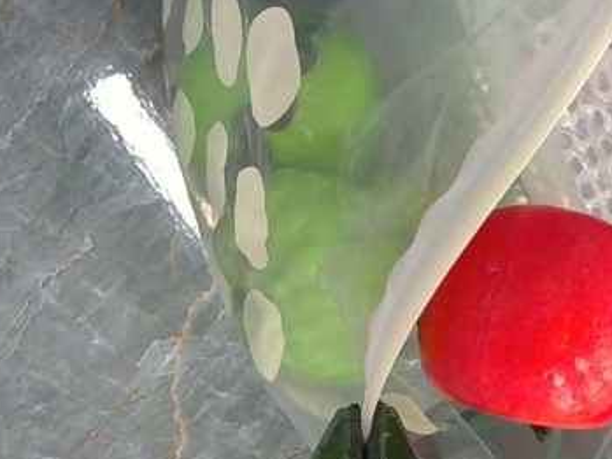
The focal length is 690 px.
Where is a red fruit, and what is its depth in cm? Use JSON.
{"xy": [537, 326], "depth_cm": 19.5}
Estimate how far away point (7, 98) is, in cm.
29.3
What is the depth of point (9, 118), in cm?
29.6
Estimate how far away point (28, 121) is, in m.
0.298
